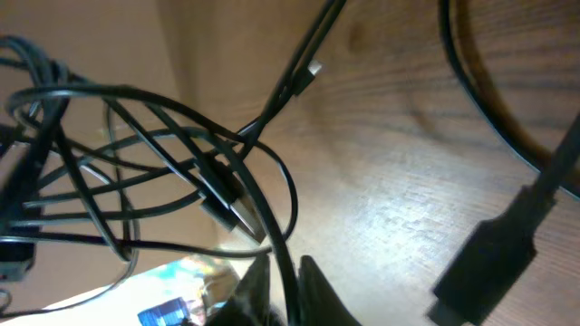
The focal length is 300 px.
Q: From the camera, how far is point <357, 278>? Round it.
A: Roughly 8 in.
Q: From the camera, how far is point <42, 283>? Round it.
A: Roughly 28 in.
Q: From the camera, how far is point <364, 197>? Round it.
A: Roughly 7 in.
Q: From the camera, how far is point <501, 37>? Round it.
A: Roughly 4 in.
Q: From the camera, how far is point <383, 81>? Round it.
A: Roughly 6 in.
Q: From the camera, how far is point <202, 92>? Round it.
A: Roughly 21 in.
